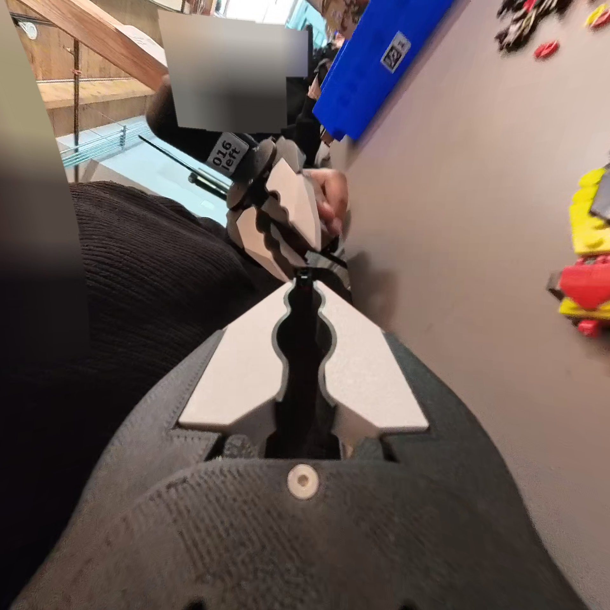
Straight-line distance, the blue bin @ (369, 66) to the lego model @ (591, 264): 509 mm.
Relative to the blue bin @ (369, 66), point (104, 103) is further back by 3245 mm.
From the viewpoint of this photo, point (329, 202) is 227 mm away.
